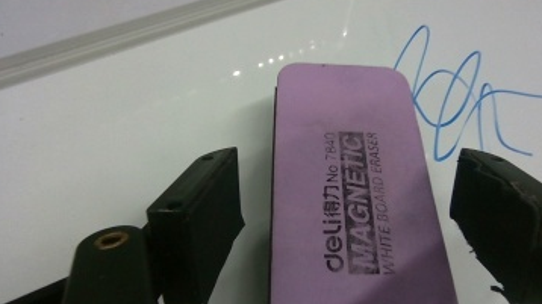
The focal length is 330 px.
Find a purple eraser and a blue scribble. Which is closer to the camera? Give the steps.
Purple eraser: at (362, 283), depth: about 7.7 cm
Blue scribble: at (464, 76), depth: about 17.2 cm
Comparison: 7.7 < 17.2
Answer: purple eraser
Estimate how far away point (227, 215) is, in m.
0.087
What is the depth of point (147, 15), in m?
0.171
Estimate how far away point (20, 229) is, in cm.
11.4
